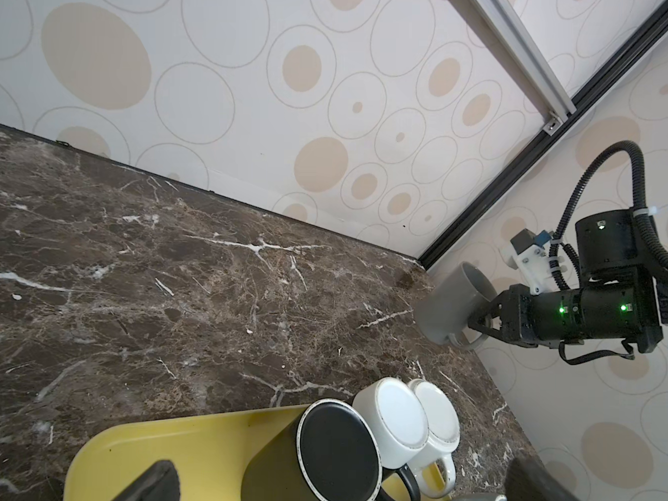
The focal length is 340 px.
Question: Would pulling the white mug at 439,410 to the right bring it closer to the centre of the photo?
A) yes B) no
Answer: B

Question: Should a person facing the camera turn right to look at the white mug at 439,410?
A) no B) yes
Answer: A

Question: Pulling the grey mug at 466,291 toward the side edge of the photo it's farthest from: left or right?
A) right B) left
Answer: B

